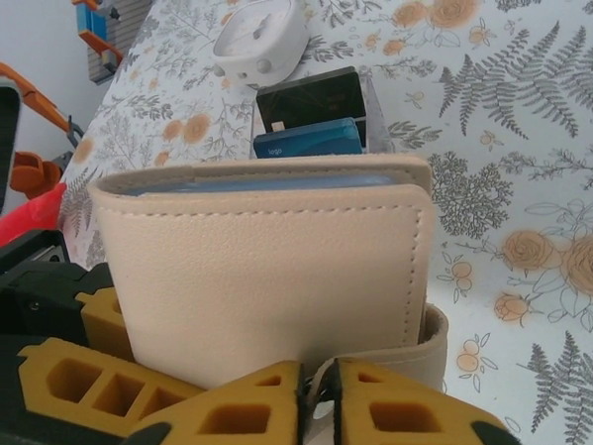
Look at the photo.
the white clock or the card holder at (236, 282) closer to end-of-arm tool:
the card holder
